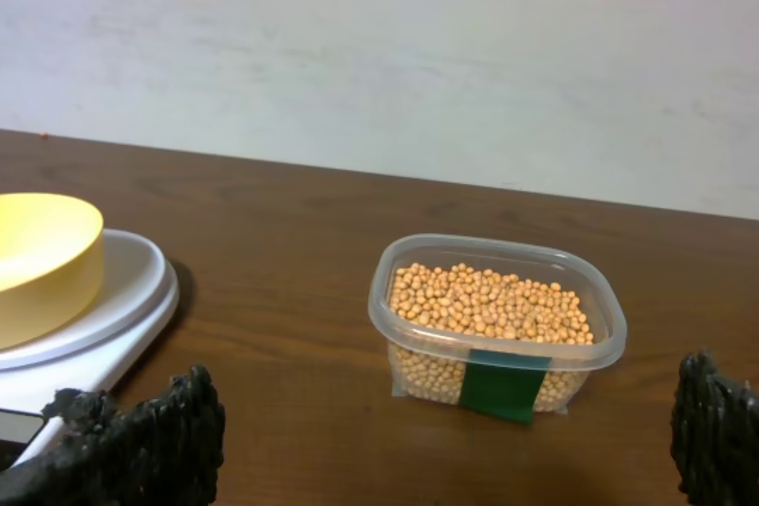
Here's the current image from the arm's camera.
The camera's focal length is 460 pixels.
Q1. Suppose you stand behind the camera facing the same way. Which shoulder, right or left, is the green label near x=499, y=392 closer to?
A1. right

Q2. What sign is the green label near x=499, y=392's horizontal offset from centre if leftward counts as positive, negative or positive?
A2. negative

